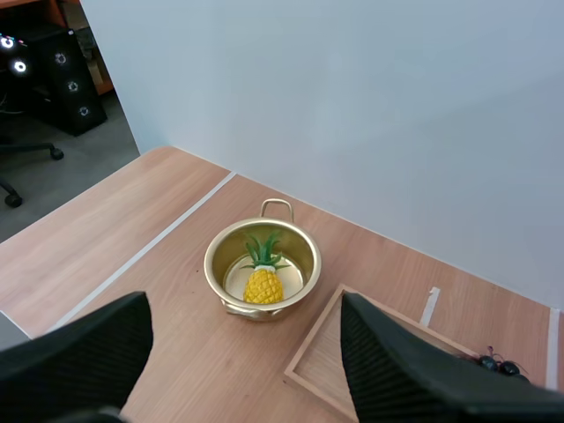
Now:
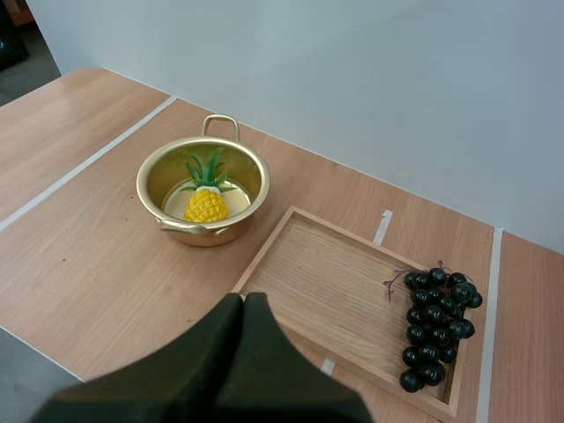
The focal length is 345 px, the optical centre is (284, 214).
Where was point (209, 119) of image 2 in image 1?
[266, 202]
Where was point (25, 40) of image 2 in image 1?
[105, 105]
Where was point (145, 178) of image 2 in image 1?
[211, 258]
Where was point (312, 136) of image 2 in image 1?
[360, 212]
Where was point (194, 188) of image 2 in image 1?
[252, 266]
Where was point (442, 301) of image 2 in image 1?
hidden
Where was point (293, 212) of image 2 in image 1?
[343, 290]
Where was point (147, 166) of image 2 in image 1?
[213, 247]
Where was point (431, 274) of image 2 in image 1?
[481, 362]
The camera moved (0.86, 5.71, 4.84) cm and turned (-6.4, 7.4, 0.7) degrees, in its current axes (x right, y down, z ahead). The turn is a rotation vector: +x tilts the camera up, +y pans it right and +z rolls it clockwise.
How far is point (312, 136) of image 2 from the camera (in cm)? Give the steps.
Match in image 1: (360, 212)
Lens distortion: small
With the camera's turn undone = (360, 212) rotated by (6.4, -7.4, -0.7) degrees = (314, 173)
Parallax in y = 173 - 136 = 37 px
Pixels from centre = 173 - 214 = -41 px
Depth = (focal length * move down - pixels from centre * move ahead) / parallax = (345 * 5.71 - (-41) * 4.84) / 37 = (1969.95 - (-198.44)) / 37 = 2168.39 / 37 = 58.6 cm
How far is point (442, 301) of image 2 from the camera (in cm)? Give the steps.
Match in image 1: hidden, so can't triangulate
Depth by eye ~ 37.6 cm
